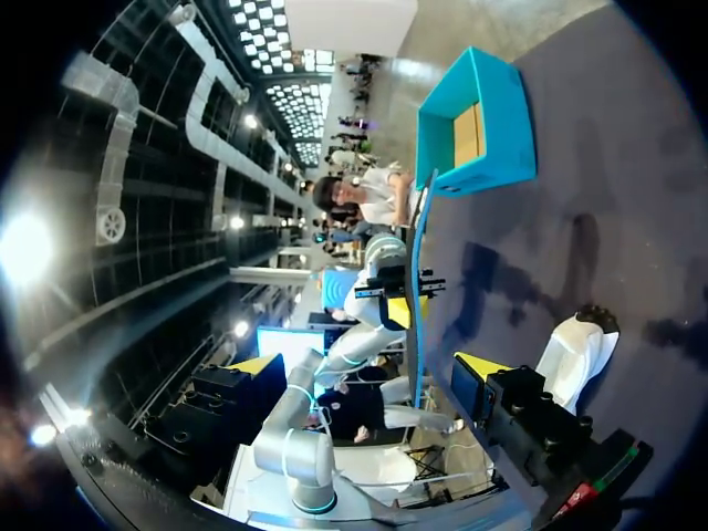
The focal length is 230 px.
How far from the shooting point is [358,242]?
4.23 meters

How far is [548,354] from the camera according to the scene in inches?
9.65

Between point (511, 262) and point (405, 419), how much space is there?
176.8 centimetres

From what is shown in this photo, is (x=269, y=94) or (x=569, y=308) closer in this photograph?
(x=569, y=308)

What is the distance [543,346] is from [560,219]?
0.765ft

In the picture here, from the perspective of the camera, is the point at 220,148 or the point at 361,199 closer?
the point at 361,199

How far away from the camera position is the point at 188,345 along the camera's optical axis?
3.76 metres

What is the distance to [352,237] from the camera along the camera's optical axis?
11.960ft

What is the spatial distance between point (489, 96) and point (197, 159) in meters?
6.22

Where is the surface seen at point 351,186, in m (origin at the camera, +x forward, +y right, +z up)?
(1.667, -0.138, 0.643)

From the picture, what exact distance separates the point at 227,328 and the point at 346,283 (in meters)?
4.38

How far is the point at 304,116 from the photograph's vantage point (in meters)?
6.18

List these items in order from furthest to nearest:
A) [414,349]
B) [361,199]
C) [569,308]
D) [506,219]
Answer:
[361,199] → [506,219] → [569,308] → [414,349]

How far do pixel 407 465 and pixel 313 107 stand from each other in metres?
8.66

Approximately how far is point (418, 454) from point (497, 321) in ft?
8.95

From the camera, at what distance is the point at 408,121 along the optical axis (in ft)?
10.87

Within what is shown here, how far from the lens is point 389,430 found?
2.66 metres

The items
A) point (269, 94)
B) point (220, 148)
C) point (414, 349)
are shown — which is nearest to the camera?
point (414, 349)

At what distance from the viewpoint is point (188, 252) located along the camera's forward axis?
4.11 meters

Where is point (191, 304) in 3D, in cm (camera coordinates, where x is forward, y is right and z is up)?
(405.2, -395.4, -73.1)

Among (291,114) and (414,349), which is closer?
(414,349)

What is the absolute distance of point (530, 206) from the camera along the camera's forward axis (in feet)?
1.24

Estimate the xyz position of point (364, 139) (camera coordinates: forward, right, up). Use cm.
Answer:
(628.6, -15.4, 401.6)
